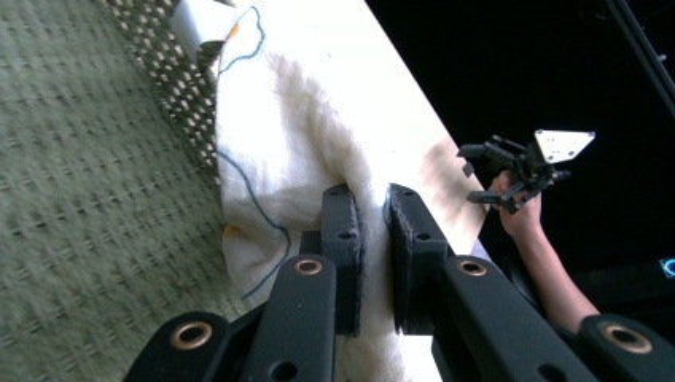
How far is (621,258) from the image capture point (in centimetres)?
129.1

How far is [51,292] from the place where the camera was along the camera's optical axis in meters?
0.184

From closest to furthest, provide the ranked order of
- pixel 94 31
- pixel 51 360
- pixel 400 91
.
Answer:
pixel 51 360 < pixel 94 31 < pixel 400 91

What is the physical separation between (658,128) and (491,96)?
1.525 feet

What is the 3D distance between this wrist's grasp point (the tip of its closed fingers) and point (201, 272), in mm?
173

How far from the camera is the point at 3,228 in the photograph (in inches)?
7.13

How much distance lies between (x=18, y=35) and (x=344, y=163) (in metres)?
0.257

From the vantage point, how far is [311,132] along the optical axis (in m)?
0.110

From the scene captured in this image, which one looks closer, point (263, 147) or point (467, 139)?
point (263, 147)

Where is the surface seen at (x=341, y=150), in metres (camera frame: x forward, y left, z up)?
(0.100, -0.001, 0.012)

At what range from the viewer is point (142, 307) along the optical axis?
209 mm

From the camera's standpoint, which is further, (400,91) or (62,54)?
(400,91)

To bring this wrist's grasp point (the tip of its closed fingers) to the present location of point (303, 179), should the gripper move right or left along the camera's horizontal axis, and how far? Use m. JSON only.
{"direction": "left", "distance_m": 0.021}

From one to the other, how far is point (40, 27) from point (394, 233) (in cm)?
28.5

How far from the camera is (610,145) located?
1065 mm

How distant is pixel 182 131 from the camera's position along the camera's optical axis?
26.8 centimetres

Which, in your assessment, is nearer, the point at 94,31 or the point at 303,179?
the point at 303,179

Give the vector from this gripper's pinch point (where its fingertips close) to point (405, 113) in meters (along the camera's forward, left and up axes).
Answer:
(0.462, -0.103, 0.137)

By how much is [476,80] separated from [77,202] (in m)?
1.134

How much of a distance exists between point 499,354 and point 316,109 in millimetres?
81

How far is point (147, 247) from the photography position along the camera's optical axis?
0.734 ft

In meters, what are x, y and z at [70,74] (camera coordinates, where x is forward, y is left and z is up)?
(0.233, 0.182, 0.080)

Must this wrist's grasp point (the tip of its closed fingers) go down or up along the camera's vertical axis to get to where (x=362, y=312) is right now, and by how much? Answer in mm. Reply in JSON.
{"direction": "down", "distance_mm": 24}

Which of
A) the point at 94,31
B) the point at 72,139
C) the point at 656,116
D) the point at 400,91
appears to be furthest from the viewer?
the point at 656,116

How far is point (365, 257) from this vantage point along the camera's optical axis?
91 mm

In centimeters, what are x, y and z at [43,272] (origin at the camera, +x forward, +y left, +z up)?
(18.5, 15.8, -4.4)

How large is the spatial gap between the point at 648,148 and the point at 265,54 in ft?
4.380
